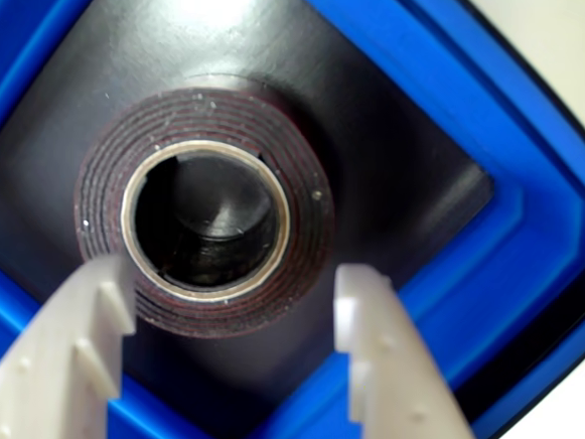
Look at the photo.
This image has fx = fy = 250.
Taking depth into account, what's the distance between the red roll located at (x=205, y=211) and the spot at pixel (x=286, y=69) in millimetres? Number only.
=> 88
